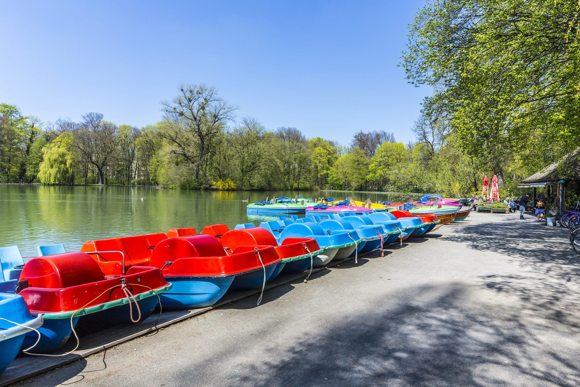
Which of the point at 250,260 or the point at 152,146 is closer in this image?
the point at 250,260

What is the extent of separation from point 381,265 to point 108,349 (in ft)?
21.6

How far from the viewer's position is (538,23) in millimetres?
10867

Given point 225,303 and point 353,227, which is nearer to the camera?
point 225,303

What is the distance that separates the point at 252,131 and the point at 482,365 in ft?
228

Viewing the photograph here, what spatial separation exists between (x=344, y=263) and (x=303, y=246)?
7.80 ft

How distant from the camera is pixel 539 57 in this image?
38.3ft

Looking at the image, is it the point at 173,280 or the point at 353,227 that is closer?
the point at 173,280

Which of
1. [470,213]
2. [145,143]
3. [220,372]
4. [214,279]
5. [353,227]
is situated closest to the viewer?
[220,372]

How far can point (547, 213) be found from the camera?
68.1 feet

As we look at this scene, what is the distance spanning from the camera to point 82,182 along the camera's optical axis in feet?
251

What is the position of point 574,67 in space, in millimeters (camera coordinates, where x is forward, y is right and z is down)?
(10219, 8147, -3590)

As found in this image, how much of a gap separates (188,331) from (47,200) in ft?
129

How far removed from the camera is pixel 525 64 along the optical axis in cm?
1176

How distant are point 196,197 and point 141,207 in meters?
15.5

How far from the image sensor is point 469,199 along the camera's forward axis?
33.7 meters

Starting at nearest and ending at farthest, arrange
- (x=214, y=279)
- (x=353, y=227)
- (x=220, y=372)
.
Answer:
(x=220, y=372) → (x=214, y=279) → (x=353, y=227)

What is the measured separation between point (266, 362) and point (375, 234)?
6.53 metres

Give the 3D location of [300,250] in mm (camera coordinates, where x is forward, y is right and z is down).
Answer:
(7223, 220, 1149)

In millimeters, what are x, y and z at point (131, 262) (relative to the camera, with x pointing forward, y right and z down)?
(7258, -3219, 1396)

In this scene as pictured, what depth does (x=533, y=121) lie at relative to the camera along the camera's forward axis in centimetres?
1227

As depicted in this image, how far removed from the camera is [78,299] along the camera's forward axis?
403cm

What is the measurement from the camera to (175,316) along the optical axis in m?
5.36
